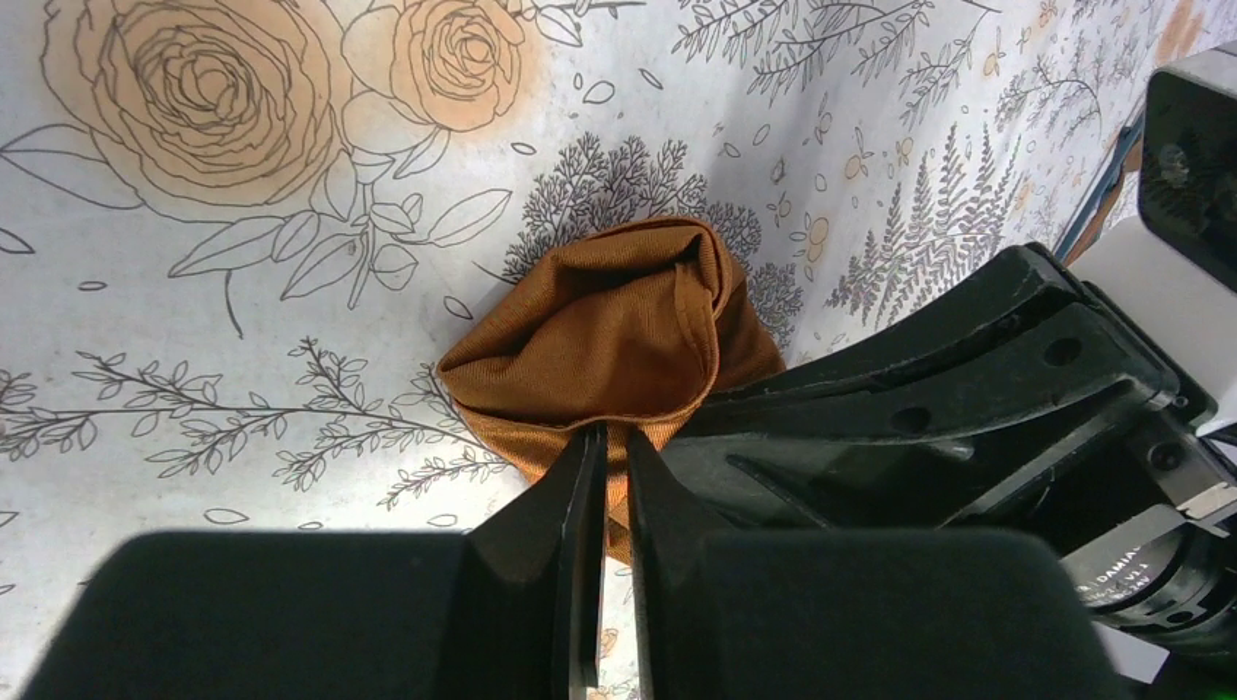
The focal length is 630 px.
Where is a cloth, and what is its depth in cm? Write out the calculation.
Pixel: (625, 331)
Edge pixels: (524, 473), (724, 246)
Size in the image = sqrt((724 - 524)**2 + (473 - 246)**2) = 303 px
True size ~ 7.4 cm
Distance = focal length * true size / size in the image = 630 * 7.4 / 303 = 15.4 cm
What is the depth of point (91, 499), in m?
0.108
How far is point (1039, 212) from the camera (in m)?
0.351
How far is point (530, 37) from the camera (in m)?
0.123
